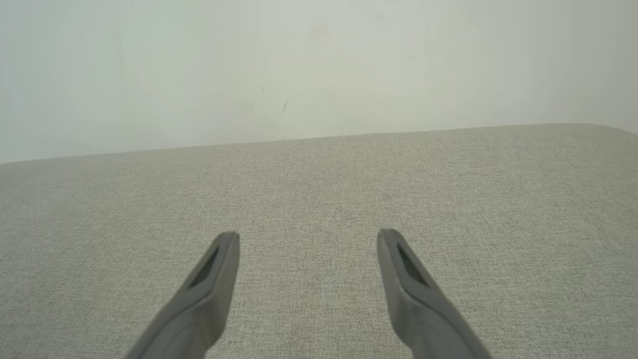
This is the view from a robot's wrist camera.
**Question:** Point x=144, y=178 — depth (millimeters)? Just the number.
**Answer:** 395

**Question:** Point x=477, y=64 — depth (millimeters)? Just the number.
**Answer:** 577

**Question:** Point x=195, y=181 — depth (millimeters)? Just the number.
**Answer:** 372

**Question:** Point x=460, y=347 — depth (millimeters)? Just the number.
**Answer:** 64

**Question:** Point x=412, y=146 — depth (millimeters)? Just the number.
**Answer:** 409

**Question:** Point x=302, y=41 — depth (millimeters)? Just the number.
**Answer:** 591

